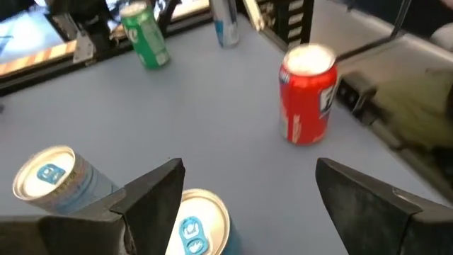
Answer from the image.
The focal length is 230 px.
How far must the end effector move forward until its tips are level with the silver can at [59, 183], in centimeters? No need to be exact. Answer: Approx. 7 cm
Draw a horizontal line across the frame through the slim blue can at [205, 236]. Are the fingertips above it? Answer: Yes
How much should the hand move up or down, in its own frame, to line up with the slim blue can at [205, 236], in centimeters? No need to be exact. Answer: Down: 6 cm
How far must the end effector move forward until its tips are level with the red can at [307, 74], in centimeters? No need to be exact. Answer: Approx. 15 cm
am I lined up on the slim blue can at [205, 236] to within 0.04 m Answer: No
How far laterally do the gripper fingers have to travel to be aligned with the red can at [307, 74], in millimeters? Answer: Right: 73 mm
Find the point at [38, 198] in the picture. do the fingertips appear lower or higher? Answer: Higher
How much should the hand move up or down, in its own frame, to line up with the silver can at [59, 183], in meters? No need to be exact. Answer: Down: 0.05 m
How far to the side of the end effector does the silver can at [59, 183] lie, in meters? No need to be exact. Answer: Left: 0.15 m
